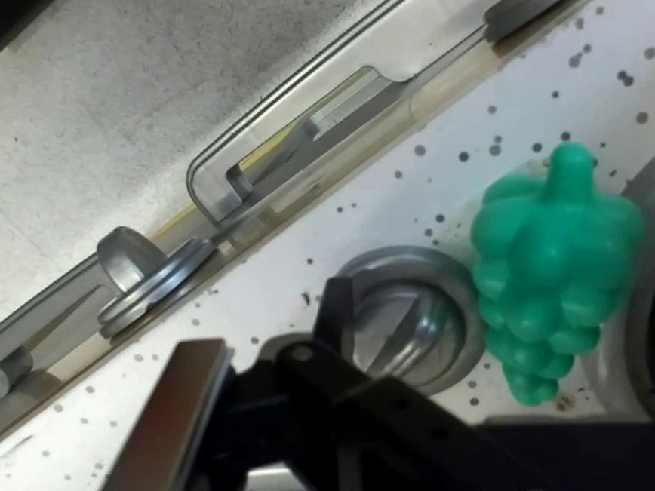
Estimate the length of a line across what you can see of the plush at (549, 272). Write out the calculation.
Physical span ~ 4.1 cm
Endpoints: (476, 214), (607, 319)
Span in pixels = sqrt((607 - 476)**2 + (319 - 214)**2) = 168 px
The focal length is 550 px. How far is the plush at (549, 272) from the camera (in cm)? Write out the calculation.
Depth = focal length * physical span / span in pixels = 550 * 4.1 / 168 = 13.4 cm
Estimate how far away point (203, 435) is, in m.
0.088
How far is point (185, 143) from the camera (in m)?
0.742
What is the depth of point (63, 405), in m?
0.192
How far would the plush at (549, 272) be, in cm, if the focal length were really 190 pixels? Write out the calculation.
Depth = focal length * physical span / span in pixels = 190 * 4.1 / 168 = 4.6 cm
